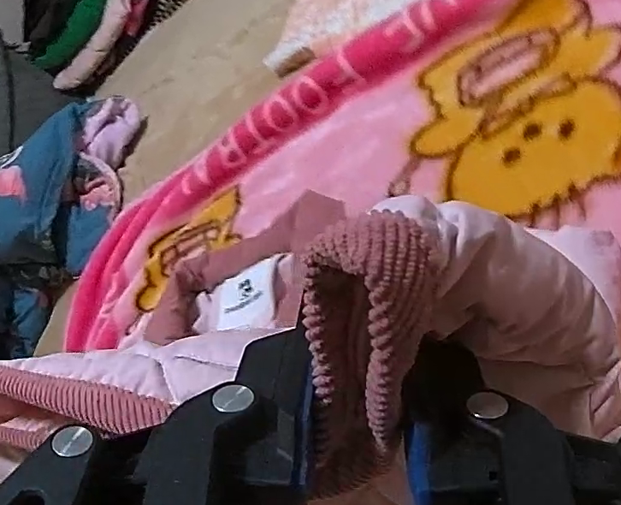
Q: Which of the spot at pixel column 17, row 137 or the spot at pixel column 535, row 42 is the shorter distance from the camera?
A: the spot at pixel column 535, row 42
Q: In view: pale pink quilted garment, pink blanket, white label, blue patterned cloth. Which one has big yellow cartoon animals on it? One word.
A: blanket
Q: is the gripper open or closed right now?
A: It's partly open, with ribbed pink fabric between the jaws.
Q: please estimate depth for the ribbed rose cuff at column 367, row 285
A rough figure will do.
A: about 8 centimeters
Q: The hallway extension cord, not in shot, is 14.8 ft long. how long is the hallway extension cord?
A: 14.8 ft
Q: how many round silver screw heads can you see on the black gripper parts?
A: three
